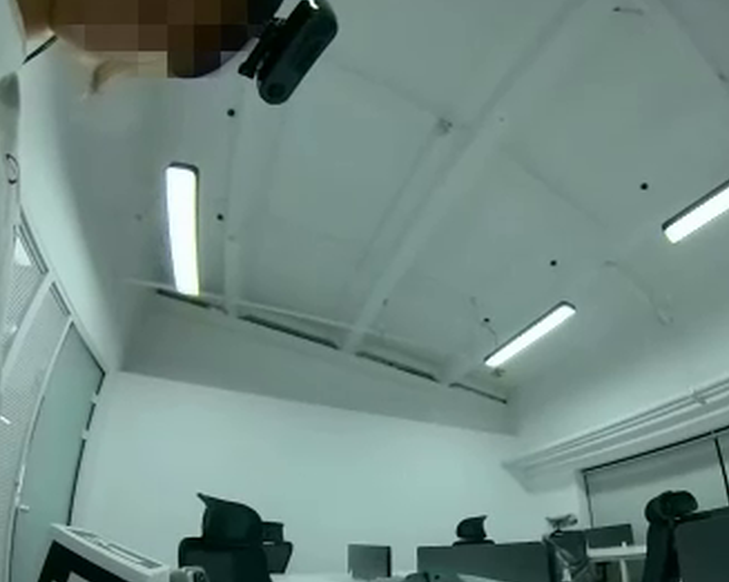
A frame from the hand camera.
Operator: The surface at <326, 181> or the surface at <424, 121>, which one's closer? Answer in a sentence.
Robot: In the depth comparison of the surface at <424, 121> and the surface at <326, 181>, the closer one is the surface at <424, 121>.
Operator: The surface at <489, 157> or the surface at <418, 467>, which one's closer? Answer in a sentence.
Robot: In the depth comparison of the surface at <418, 467> and the surface at <489, 157>, the closer one is the surface at <489, 157>.
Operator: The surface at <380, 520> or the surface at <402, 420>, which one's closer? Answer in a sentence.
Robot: In the depth comparison of the surface at <402, 420> and the surface at <380, 520>, the closer one is the surface at <380, 520>.
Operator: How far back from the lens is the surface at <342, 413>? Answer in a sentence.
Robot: In camera coordinates, the surface at <342, 413> has a depth of 3.52 m.
